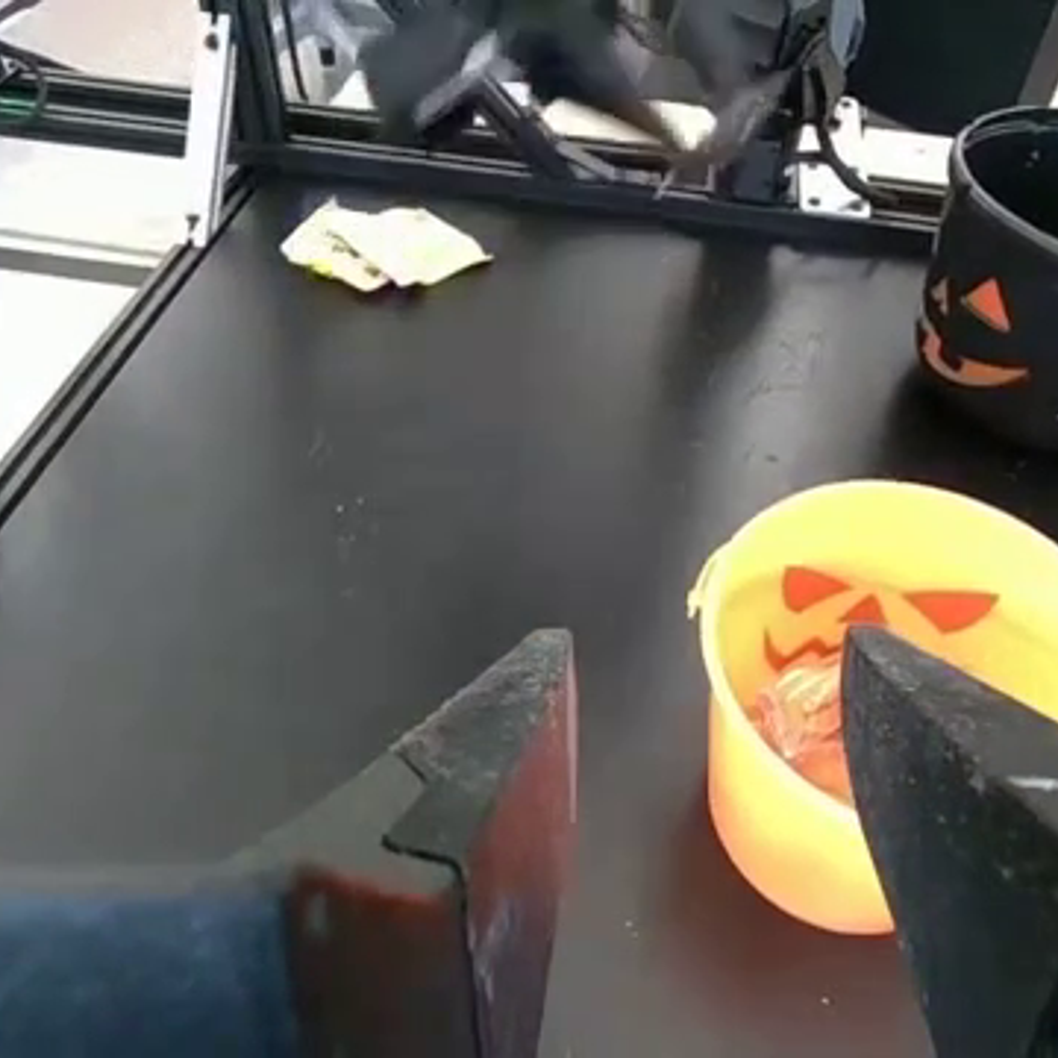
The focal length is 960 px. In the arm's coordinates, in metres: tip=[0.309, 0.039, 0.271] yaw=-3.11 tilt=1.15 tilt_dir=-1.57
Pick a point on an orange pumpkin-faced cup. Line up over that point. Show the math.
Orange pumpkin-faced cup: pixel (897, 556)
Spot straight below the gripper: below the picture
Error right in the picture ≈ 0.111 m
Error up in the picture ≈ 0.190 m
Picture right, in the arm's axes = (cos(yaw), sin(yaw)) = (cos(-3.11), sin(-3.11)) = (-1.000, -0.032)
Picture up, in the arm's axes = (-sin(yaw), cos(yaw)) = (0.032, -1.000)
Move = error right × picture right + error up × picture up = 0.111 × (-1.000, -0.032) + 0.190 × (0.032, -1.000) = (-0.105, -0.194) m
New position = tip + move = (0.309, 0.039) + (-0.105, -0.194) = (0.204, -0.155) m
Length of the move = √((-0.105)² + (-0.194)²) = 0.221 m
Lined up to begin with (within 0.02 m)? 0.221 ≥ 0.02, so no
